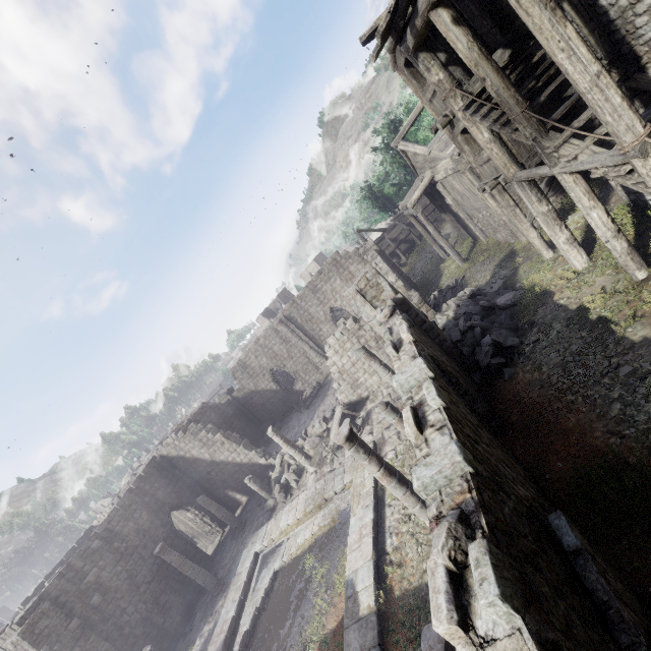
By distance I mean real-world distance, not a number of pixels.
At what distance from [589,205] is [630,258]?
1.93 m

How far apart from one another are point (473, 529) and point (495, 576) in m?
0.65

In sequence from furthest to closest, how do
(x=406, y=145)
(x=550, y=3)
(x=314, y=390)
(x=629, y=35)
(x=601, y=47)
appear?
1. (x=314, y=390)
2. (x=406, y=145)
3. (x=601, y=47)
4. (x=629, y=35)
5. (x=550, y=3)

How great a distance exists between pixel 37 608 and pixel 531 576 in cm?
2046

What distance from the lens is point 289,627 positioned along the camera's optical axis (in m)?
11.5

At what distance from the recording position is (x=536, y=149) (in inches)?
319

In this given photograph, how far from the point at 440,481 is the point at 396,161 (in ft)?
101

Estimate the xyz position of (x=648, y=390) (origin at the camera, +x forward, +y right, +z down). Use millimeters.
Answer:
(6750, 6697, 1339)

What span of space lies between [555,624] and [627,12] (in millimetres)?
10477

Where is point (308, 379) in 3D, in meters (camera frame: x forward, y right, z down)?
(30.42, -1.57, 5.09)

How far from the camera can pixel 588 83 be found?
5.66 metres

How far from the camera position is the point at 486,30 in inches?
362

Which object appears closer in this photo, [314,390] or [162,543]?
[162,543]

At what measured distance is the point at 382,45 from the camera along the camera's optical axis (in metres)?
8.95

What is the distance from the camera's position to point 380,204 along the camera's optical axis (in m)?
51.9

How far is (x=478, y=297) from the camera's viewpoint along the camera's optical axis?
1506cm

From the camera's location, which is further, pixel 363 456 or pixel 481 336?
pixel 481 336

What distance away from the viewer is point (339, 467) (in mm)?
16078

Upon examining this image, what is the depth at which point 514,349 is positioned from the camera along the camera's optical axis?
11445 mm

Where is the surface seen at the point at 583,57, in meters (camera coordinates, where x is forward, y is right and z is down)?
(5.52, 4.37, -4.54)

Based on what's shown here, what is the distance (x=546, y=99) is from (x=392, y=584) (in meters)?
14.6

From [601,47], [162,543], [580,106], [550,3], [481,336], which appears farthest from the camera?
[162,543]

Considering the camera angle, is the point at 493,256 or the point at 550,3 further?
the point at 493,256
